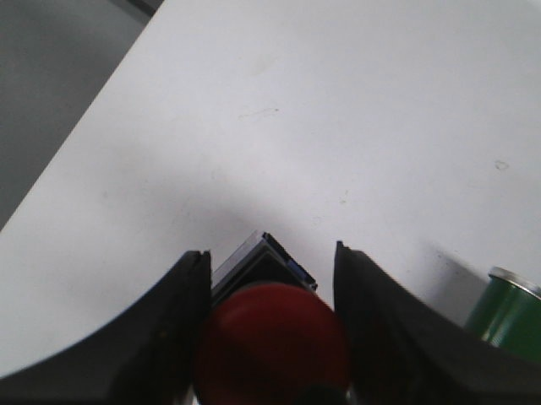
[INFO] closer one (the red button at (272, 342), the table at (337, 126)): The red button.
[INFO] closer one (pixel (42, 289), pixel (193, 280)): Pixel (193, 280).
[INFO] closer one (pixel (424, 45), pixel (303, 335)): Pixel (303, 335).
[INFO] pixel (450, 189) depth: 27 centimetres.
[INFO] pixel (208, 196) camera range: 25 centimetres.
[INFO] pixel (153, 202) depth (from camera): 24 centimetres.
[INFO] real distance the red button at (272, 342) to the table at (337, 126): 18 centimetres.
